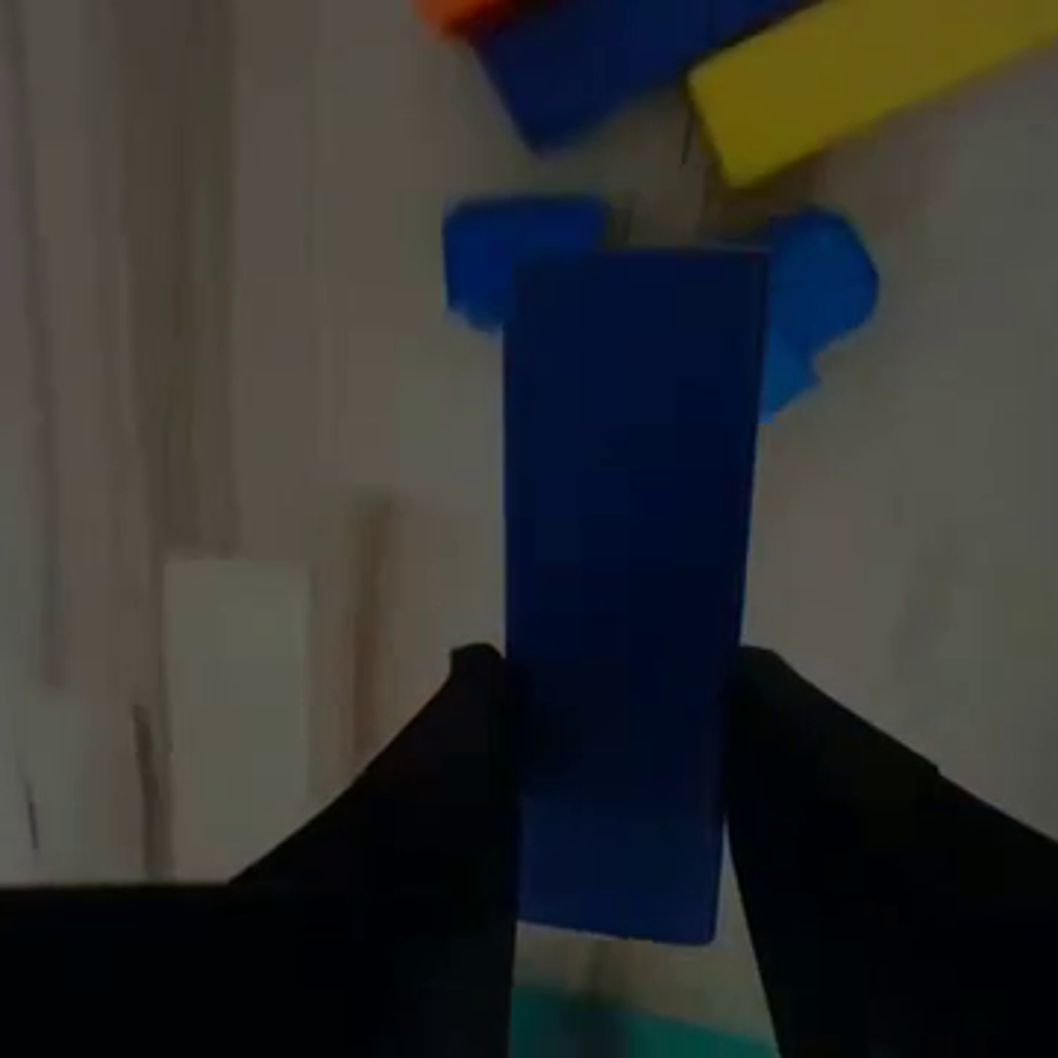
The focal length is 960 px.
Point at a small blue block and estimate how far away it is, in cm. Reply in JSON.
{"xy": [812, 292], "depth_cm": 19.3}
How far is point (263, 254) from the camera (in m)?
0.23
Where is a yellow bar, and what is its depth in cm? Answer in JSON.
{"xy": [874, 66], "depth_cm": 18.9}
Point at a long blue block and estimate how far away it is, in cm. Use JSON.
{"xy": [627, 530], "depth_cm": 9.3}
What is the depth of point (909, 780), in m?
0.07
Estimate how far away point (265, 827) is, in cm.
29.5
